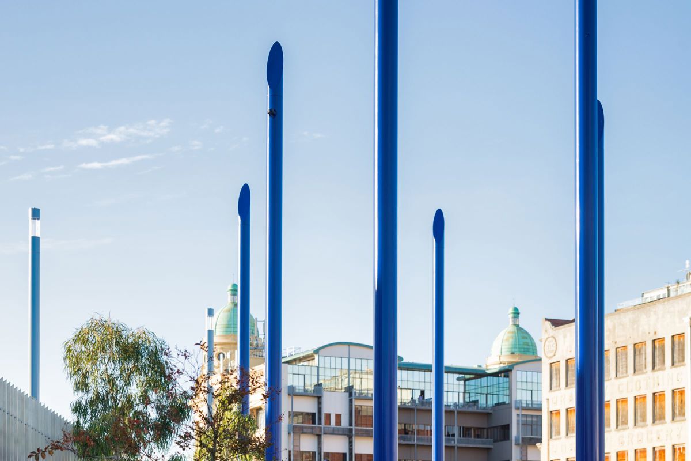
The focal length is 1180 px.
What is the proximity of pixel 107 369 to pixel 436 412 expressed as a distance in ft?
38.5

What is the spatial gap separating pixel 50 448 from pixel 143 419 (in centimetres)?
231

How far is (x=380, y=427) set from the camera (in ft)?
64.8

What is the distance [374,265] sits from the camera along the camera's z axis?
2070 cm

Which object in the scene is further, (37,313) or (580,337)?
(37,313)

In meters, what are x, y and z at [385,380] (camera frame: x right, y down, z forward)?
(0.68, 2.53, 19.92)

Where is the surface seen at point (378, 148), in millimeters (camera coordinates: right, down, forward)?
(597, -1479, 21188)

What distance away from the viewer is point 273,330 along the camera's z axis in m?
27.3

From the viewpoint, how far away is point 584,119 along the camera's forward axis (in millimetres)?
22688

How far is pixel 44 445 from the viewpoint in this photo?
26328mm

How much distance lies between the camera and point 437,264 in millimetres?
38219

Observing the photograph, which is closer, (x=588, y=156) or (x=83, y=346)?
(x=588, y=156)

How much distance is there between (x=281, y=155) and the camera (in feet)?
90.2

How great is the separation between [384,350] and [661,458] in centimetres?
5207

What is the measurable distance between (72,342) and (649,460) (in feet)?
152

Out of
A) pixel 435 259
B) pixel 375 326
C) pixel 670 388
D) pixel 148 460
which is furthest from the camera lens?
pixel 670 388

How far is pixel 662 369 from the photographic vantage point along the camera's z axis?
67812 mm

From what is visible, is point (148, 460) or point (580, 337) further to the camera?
point (148, 460)

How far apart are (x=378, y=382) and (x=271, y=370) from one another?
752 centimetres

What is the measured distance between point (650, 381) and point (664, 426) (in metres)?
2.87

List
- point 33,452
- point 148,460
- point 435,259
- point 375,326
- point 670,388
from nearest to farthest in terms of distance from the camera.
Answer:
point 375,326 < point 33,452 < point 148,460 < point 435,259 < point 670,388

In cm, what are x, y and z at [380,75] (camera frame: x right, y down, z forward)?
(63, -281, 2128)

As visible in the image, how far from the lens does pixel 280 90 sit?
2745 cm
